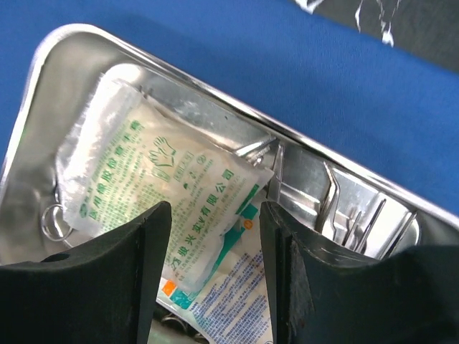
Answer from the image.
How far off are the gripper fingertips from the cloth near x=376, y=104? Roughly is fine.
=> approx. 11 cm
